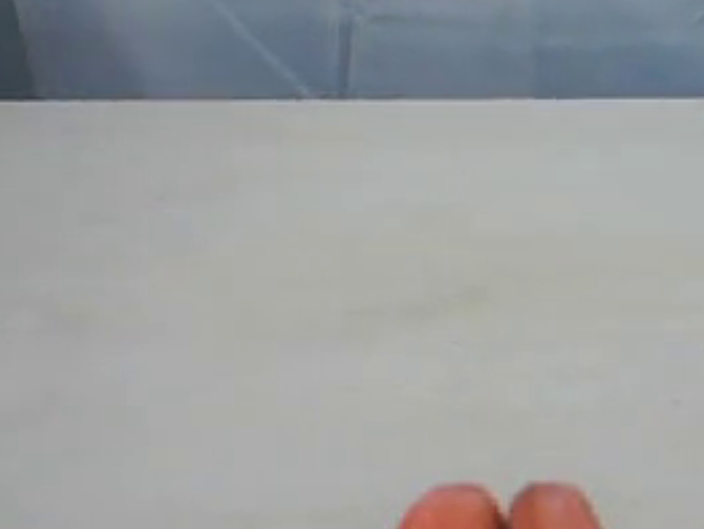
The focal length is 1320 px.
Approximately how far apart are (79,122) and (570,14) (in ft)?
0.89

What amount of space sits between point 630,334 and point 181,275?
0.19 meters

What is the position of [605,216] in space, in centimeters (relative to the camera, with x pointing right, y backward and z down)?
(11.2, -57.4, -2.1)

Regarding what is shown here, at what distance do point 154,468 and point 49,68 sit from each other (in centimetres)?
39.0

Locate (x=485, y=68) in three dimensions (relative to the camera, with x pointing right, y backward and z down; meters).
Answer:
(0.076, -0.750, -0.112)

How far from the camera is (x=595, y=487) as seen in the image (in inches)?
16.46

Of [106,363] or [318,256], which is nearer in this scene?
[106,363]

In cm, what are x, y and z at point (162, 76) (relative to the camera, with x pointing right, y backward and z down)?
(-10.7, -77.1, -10.8)

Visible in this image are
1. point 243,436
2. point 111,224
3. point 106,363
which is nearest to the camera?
point 243,436

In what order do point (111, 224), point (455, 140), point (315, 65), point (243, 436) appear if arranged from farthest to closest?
point (315, 65), point (455, 140), point (111, 224), point (243, 436)

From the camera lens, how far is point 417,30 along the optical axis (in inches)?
29.24

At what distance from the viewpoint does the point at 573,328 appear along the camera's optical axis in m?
0.50

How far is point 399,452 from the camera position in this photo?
443mm

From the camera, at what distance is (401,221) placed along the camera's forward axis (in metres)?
0.58

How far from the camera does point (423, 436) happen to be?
0.45m

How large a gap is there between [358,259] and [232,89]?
0.806ft

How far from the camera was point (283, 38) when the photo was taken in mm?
752

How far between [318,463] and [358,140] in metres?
0.25

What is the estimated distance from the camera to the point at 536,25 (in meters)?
0.74

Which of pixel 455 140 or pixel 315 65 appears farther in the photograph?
pixel 315 65

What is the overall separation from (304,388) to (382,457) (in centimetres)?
5.1

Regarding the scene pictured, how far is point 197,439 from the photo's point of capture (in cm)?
45.8
